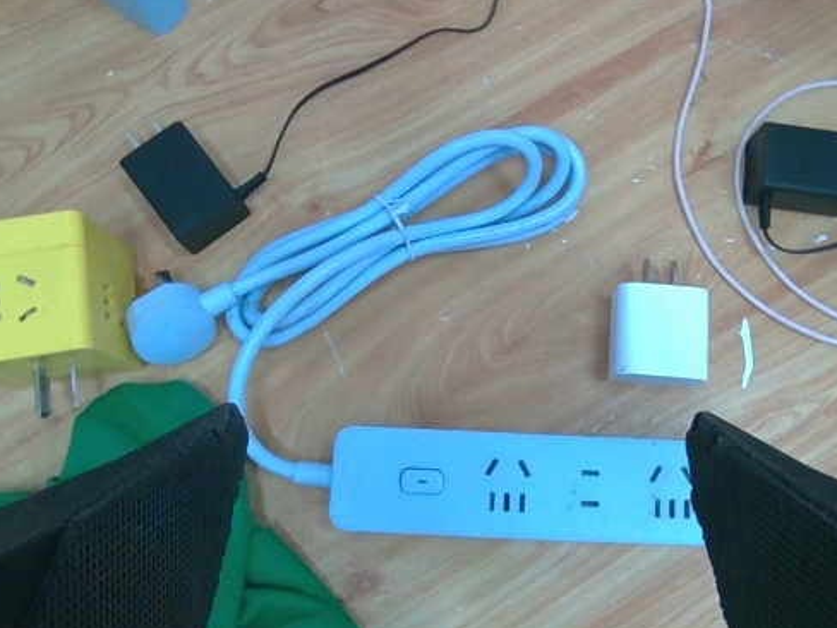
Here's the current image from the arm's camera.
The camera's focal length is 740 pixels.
To wedge a folded napkin into the gap between the black adapter at (182,184) and the yellow cube adapter at (36,271), which side of the black adapter at (182,184) should it go against, from the camera's view: right or left? Return JSON.
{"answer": "left"}
If you stuck a marker halfway between the yellow cube adapter at (36,271) and the black adapter at (182,184), which side of the marker would the yellow cube adapter at (36,271) be on, left or right? Return JSON.
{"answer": "left"}
